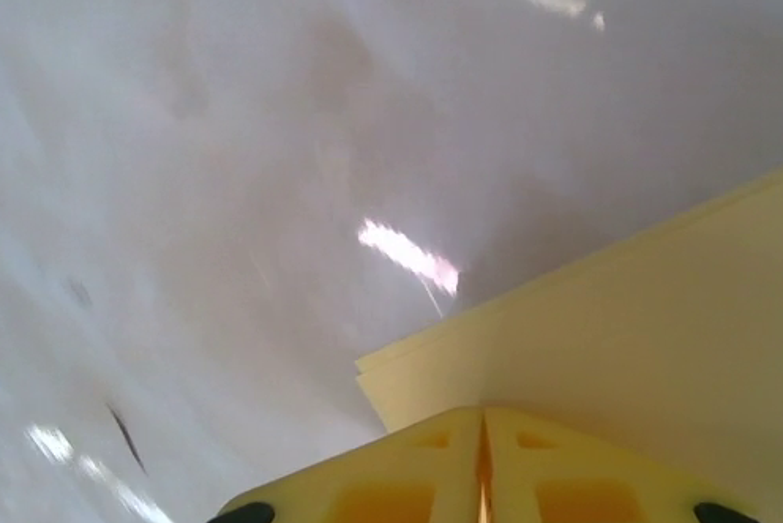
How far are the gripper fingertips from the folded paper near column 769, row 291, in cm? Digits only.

4.6

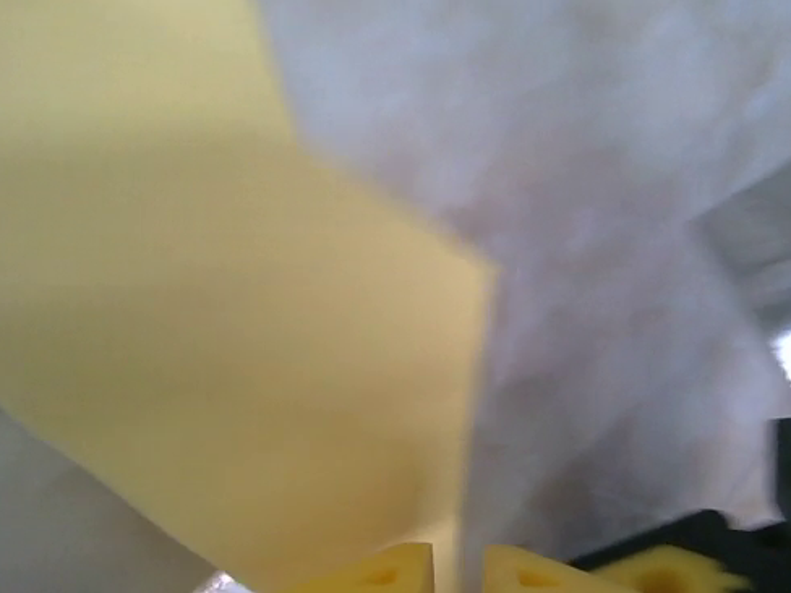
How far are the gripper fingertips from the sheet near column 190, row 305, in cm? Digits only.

5.6

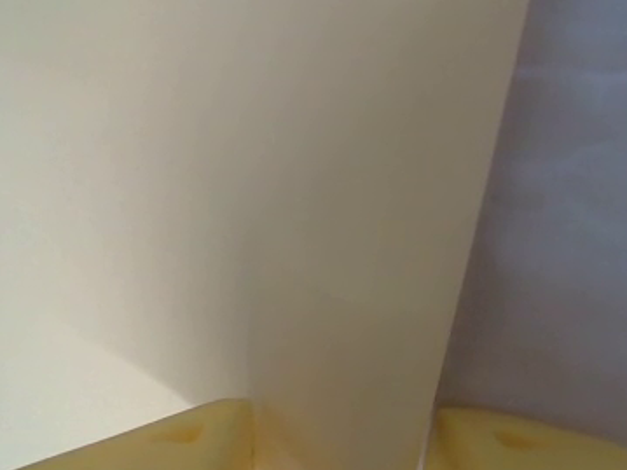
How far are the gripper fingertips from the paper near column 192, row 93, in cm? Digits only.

5.0

